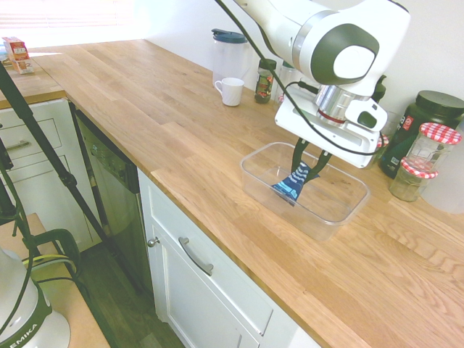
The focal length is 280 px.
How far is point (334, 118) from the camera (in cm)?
50.2
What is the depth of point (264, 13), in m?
0.43
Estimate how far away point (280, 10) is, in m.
0.43
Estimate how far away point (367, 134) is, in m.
0.49
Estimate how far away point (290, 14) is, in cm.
42.4
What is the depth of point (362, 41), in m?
0.37
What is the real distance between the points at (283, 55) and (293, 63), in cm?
2.9
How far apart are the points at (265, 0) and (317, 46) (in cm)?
11.2
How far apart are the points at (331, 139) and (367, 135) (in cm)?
6.4
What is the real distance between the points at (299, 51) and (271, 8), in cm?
8.7
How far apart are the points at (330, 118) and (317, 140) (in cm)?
5.5
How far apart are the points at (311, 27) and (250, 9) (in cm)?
9.6
